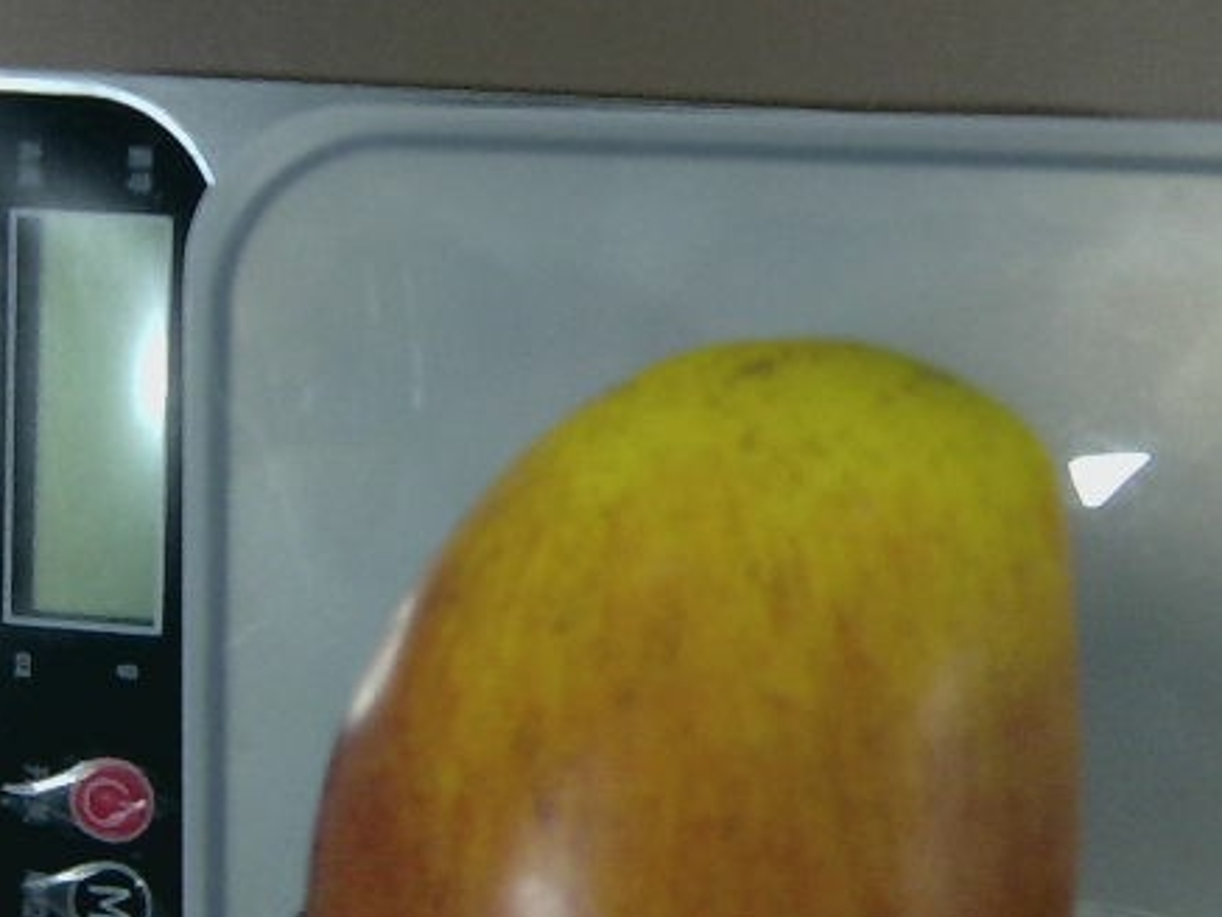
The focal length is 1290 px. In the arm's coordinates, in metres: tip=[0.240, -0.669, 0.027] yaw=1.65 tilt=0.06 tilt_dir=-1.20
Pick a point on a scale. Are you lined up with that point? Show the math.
Scale: pixel (1203, 289)
Spot straight below the gripper: (635, 736)
Gap right in the picture ≈ 0.075 m
Gap up in the picture ≈ 0.070 m
Picture right, in the arm's axes = (cos(yaw), sin(yaw)) = (cos(1.65), sin(1.65)) = (-0.079, 0.997)
Picture up, in the arm's axes = (-sin(yaw), cos(yaw)) = (-0.997, -0.079)
Move = gap right * picture right + gap up * picture up = 0.075 * (-0.079, 0.997) + 0.070 * (-0.997, -0.079) = (-0.076, 0.069) m
New position = tip + move = (0.240, -0.669) + (-0.076, 0.069) = (0.164, -0.600) m
Length of the move = sqrt((-0.076)^2 + 0.069^2) = 0.103 m
Lined up (within 0.02 m)? 0.103 >= 0.02, so no
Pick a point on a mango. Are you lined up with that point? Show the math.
Mango: pixel (714, 736)
Spot straight below the gripper: (635, 736)
Gap right in the picture ≈ 0.006 m
Gap up in the picture ≈ 0.031 m
Picture right, in the arm's axes = (cos(yaw), sin(yaw)) = (cos(1.65), sin(1.65)) = (-0.079, 0.997)
Picture up, in the arm's axes = (-sin(yaw), cos(yaw)) = (-0.997, -0.079)
Move = gap right * picture right + gap up * picture up = 0.006 * (-0.079, 0.997) + 0.031 * (-0.997, -0.079) = (-0.031, 0.004) m
New position = tip + move = (0.240, -0.669) + (-0.031, 0.004) = (0.209, -0.665) m
Length of the move = sqrt((-0.031)^2 + 0.004^2) = 0.031 m
Lined up (within 0.02 m)? 0.031 >= 0.02, so no
